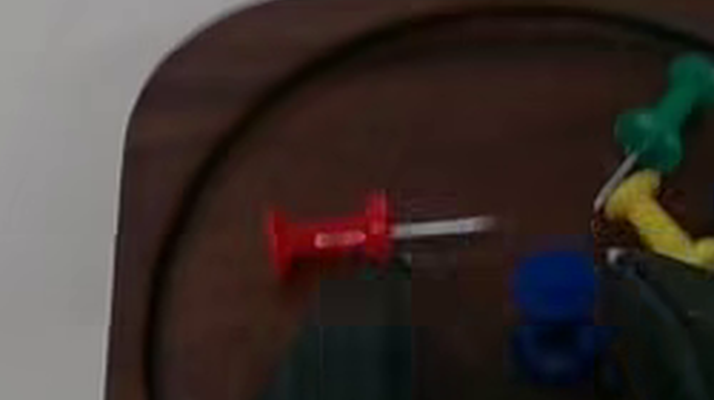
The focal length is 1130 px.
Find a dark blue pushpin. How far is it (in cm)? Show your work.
Pixel: (561, 347)
Edges: (559, 252), (559, 384)
Apparent size = 384 - 252 = 132 px
Actual size: about 1.4 cm
Depth = focal length * actual size / apparent size = 1130 * 1.4 / 132 = 12.0 cm
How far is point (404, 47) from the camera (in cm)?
14.7
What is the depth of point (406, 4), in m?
0.15
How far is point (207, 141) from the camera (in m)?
0.13
